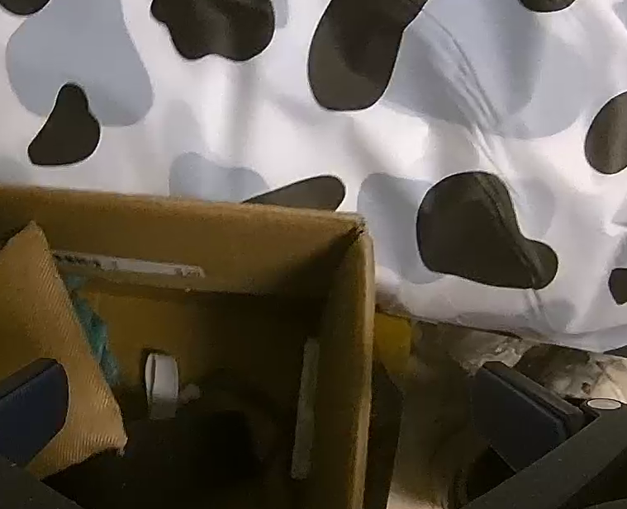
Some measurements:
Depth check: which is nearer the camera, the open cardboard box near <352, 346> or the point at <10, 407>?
The point at <10, 407>.

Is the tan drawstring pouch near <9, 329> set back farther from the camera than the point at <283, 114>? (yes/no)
No.

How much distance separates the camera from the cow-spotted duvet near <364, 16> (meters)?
0.256 meters.

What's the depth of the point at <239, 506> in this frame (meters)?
0.274 meters.

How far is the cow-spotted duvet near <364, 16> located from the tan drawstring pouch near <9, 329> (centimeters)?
19.8 centimeters.

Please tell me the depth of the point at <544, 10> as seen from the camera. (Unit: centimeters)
24.6 centimeters.

